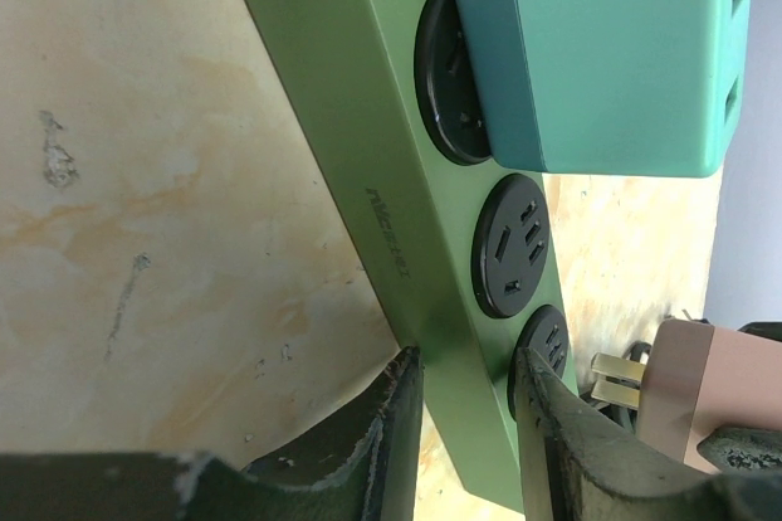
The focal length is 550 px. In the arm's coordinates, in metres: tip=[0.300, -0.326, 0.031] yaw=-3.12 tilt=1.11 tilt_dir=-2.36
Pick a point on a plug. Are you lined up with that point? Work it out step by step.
Plug: pixel (749, 388)
Where the gripper would land if it went straight down: (467, 360)
Gap right in the picture ≈ 0.017 m
Gap up in the picture ≈ 0.001 m
Picture right, in the arm's axes = (cos(yaw), sin(yaw)) = (cos(-3.12), sin(-3.12)) = (-1.000, -0.022)
Picture up, in the arm's axes = (-sin(yaw), cos(yaw)) = (0.022, -1.000)
Move = gap right * picture right + gap up * picture up = 0.017 * (-1.000, -0.022) + 0.001 * (0.022, -1.000) = (-0.017, -0.001) m
Goal = tip + move = (0.300, -0.326) + (-0.017, -0.001) = (0.283, -0.327) m
Length of the move = sqrt((-0.017)^2 + (-0.001)^2) = 0.017 m
Lined up (within 0.02 m)? 0.017 < 0.02, so yes
